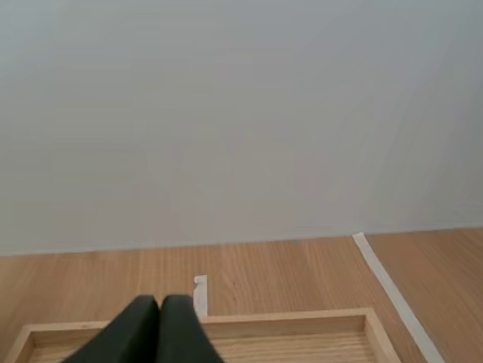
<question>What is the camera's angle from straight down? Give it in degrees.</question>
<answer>67°</answer>
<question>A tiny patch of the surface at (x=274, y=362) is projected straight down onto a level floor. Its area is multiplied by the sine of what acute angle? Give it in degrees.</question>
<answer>89°</answer>
